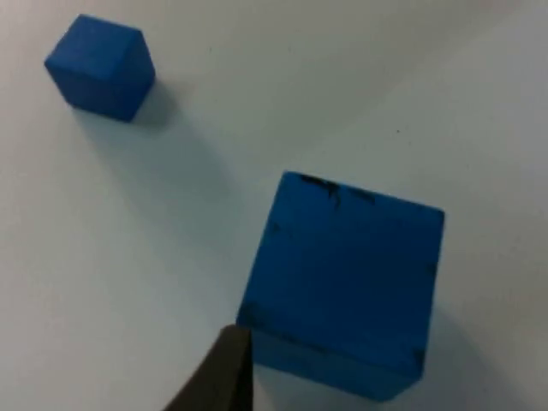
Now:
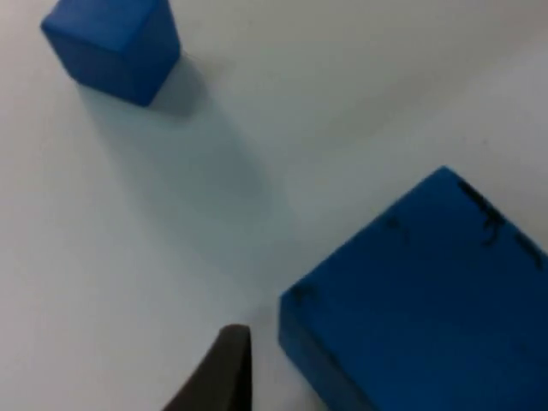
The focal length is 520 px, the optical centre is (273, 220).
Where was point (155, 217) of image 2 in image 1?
[144, 207]
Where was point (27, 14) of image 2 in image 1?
[27, 54]
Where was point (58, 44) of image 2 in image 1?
[58, 76]
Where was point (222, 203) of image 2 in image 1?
[196, 192]
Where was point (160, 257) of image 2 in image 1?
[150, 237]
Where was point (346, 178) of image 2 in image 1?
[293, 166]
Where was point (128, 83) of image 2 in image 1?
[114, 104]
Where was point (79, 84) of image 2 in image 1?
[74, 108]
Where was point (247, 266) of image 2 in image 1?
[219, 239]
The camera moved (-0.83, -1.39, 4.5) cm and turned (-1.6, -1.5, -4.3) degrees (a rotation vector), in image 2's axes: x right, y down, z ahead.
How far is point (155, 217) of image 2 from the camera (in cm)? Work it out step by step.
In image 1: (144, 207)
Lens distortion: small
Without the rotation = (144, 207) rotated by (1.6, 1.5, 4.3) degrees = (160, 184)
Disparity in y = 184 - 217 = -33 px
Pixels from centre = 184 - 220 = -36 px
Depth = (focal length × move down - pixels from centre × move ahead) / disparity = (520 × (-1.39) - (-36) × 4.5) / (-33) = (-722.8 - (-162)) / (-33) = -560.8 / (-33) = 17.0 cm
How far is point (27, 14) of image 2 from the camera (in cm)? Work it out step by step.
In image 1: (27, 54)
Lens distortion: small
Without the rotation = (27, 54) rotated by (1.6, 1.5, 4.3) degrees = (55, 22)
Disparity in x = 55 - 27 = 28 px
Pixels from centre = 55 - 273 = -218 px
Depth = (focal length × move right - pixels from centre × move ahead) / disparity = (520 × (-0.83) - (-218) × 4.5) / 28 = (-431.6 - (-981)) / 28 = 549.4 / 28 = 19.6 cm
